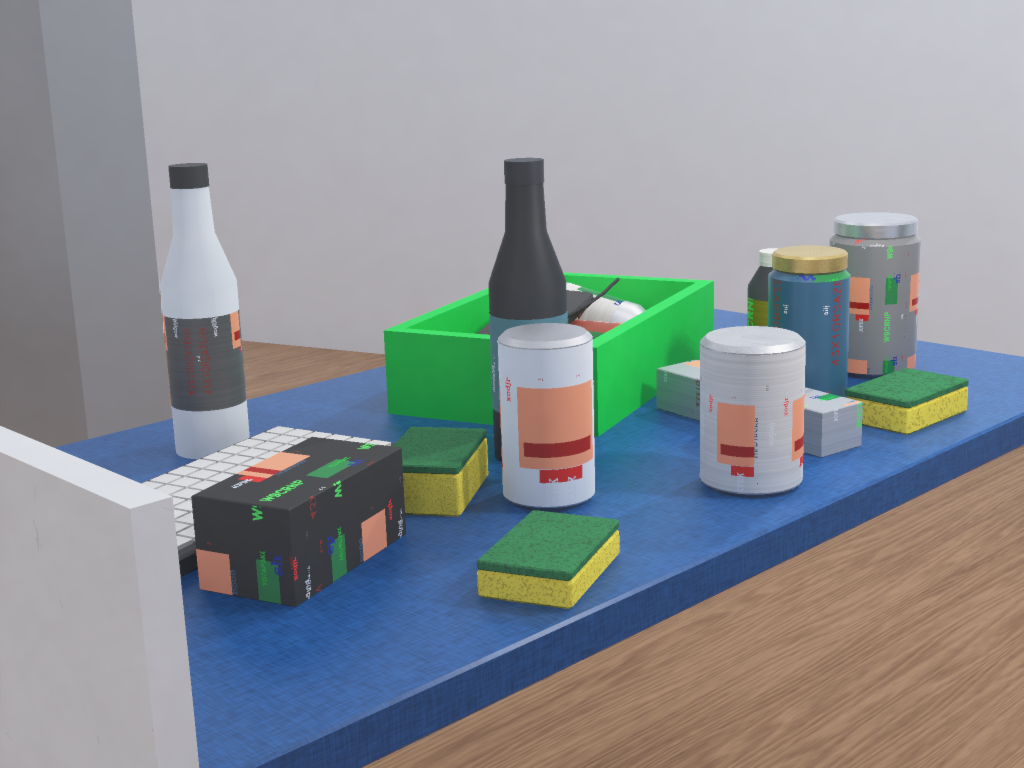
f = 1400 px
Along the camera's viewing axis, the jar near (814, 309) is 1.14 m out.
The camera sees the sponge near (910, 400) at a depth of 1.12 m.
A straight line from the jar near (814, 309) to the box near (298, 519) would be 0.51 m long.
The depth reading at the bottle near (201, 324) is 1.10 m.
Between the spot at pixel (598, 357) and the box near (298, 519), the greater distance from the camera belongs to the spot at pixel (598, 357).
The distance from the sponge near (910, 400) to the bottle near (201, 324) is 0.56 m.
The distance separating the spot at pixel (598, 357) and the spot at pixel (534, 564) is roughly 0.34 m.
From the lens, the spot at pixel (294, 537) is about 0.83 m away.
